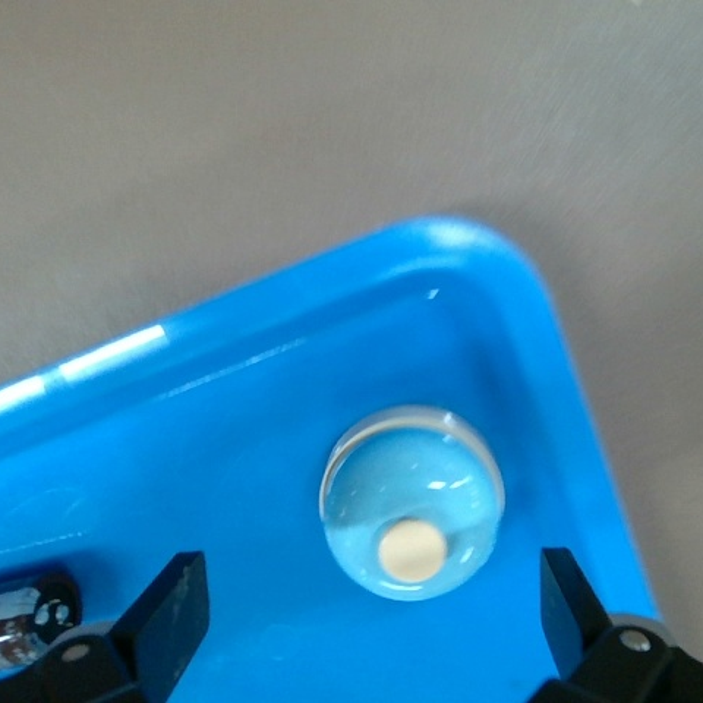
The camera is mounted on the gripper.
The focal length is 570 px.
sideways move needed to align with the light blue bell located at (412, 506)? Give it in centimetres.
Right 1.1 centimetres.
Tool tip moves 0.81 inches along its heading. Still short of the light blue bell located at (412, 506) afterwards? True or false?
False.
